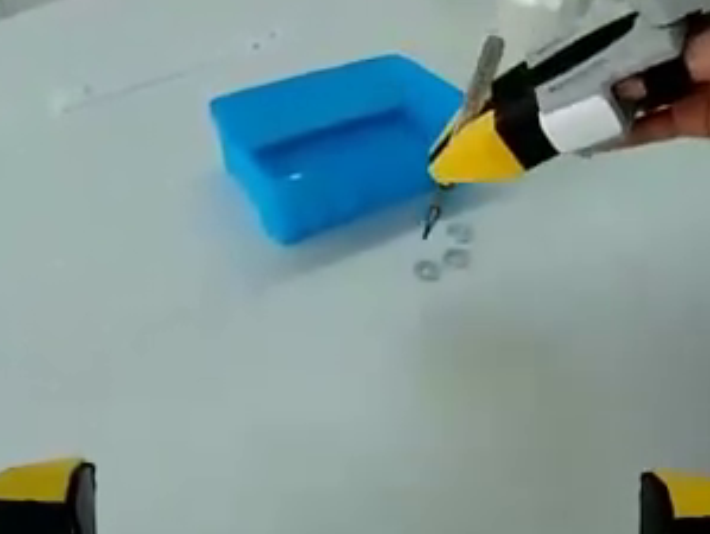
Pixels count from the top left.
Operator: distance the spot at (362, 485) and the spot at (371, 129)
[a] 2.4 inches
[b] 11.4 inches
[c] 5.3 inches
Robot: b
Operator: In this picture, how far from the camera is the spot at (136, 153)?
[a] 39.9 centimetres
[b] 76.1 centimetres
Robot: a
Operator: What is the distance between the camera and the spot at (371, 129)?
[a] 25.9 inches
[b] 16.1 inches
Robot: b
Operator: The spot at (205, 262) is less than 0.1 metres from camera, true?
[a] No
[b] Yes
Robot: a
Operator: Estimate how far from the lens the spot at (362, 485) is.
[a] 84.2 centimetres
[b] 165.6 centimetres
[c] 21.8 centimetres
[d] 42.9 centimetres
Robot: c
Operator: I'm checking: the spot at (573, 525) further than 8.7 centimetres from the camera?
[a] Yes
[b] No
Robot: a
